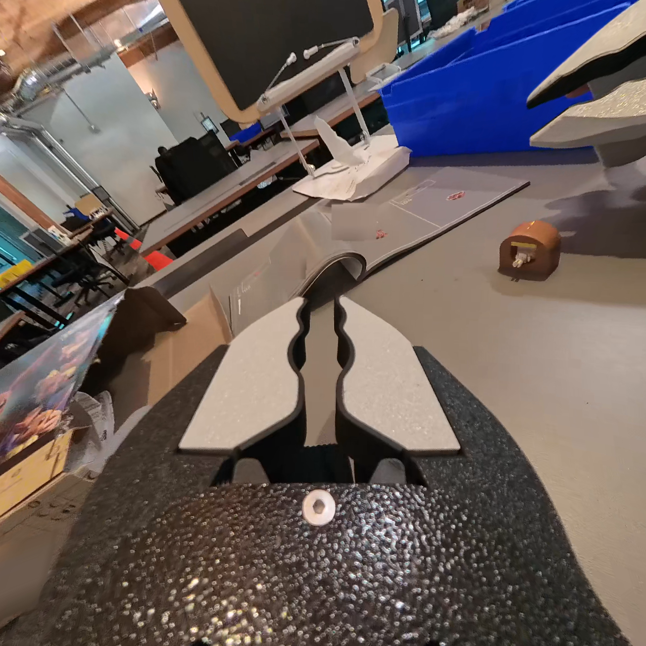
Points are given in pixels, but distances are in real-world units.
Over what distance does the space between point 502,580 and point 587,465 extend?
121mm

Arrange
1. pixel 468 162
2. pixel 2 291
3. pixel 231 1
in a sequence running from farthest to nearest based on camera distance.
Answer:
pixel 2 291 > pixel 231 1 > pixel 468 162

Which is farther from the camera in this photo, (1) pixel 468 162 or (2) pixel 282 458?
(1) pixel 468 162

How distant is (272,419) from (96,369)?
43.1cm

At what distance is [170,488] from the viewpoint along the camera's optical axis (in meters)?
0.055

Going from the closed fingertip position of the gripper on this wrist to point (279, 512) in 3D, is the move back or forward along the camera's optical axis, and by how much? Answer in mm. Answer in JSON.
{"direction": "back", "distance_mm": 95}

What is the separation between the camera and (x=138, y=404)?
11.33 inches

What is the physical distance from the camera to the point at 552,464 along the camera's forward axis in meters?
0.124

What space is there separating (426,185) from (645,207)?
0.692 feet

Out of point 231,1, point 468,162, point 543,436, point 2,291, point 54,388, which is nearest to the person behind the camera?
point 543,436

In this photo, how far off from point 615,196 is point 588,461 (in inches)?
8.57

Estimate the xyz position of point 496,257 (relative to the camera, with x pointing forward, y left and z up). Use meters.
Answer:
(0.222, -0.143, 0.054)

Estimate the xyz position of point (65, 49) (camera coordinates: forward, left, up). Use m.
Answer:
(4.466, 4.250, 4.505)

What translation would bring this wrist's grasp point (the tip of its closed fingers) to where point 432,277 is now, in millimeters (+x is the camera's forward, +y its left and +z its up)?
(95, -97, 29)

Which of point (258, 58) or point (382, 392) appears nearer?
point (382, 392)

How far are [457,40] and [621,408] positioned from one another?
0.573 m

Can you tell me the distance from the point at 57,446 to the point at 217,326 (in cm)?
18.4

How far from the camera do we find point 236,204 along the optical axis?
5.875 feet

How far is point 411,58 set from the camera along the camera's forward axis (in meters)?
1.888

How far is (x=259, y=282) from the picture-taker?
35.2 centimetres

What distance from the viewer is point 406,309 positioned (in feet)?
0.738

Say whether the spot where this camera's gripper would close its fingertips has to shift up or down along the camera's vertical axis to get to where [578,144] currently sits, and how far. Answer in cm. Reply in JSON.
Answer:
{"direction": "up", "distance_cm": 9.9}

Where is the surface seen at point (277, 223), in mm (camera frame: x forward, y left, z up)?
(500, 84, 184)

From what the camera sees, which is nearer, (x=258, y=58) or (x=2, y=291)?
(x=258, y=58)

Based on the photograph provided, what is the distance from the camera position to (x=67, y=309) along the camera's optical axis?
14.266 ft

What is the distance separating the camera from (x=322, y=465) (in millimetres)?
158

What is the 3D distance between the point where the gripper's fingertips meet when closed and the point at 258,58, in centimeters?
56.9
